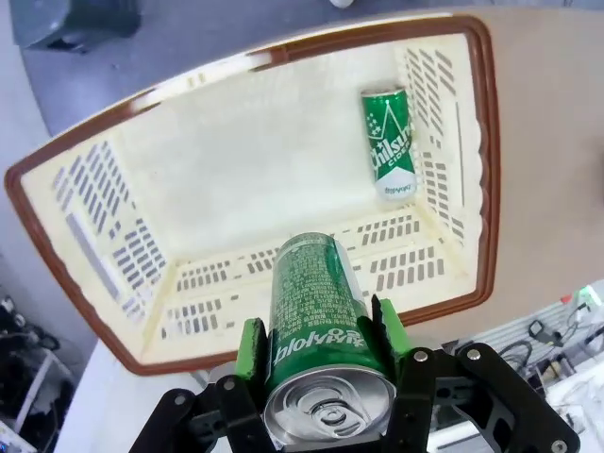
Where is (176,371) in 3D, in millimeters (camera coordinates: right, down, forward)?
(-131, 145, 322)

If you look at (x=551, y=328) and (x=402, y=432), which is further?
(x=551, y=328)

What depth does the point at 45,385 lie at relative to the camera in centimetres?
209.1

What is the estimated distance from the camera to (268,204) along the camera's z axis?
17.85 inches

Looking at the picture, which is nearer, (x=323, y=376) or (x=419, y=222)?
(x=323, y=376)

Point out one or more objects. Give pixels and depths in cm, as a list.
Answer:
- green can (313,284): 16.1 cm

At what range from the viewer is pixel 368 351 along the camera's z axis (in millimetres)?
119

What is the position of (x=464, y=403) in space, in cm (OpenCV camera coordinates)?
(5.9, 6.2, 10.3)

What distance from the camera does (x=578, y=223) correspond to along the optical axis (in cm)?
49.6

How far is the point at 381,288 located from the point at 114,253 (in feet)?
0.97

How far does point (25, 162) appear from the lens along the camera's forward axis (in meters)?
0.20

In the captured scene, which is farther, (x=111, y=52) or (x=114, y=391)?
(x=114, y=391)

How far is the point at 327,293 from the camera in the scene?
0.15m

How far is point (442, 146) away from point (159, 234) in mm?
382

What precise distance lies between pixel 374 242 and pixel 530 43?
0.36m

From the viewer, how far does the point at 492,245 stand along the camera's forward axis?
258 millimetres

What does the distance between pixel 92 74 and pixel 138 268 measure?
3.861 feet

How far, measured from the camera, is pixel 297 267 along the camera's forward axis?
0.593ft
